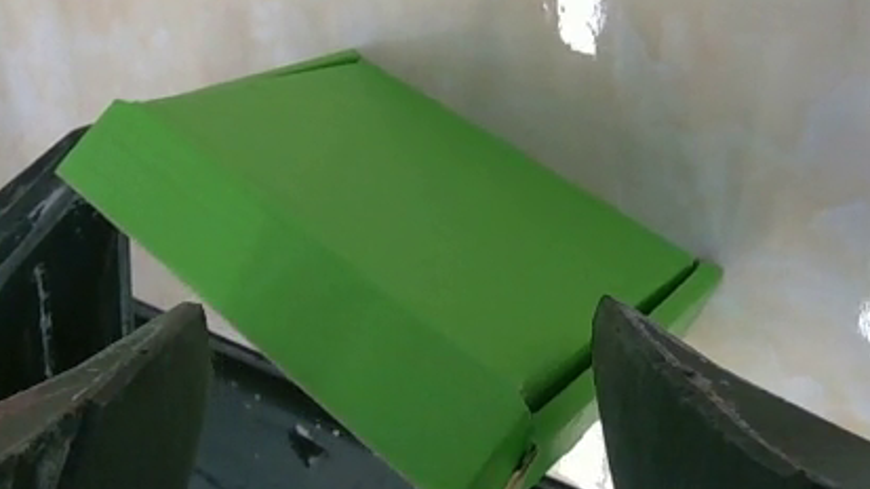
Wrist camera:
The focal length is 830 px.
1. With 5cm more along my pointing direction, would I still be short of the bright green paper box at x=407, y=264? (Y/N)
N.
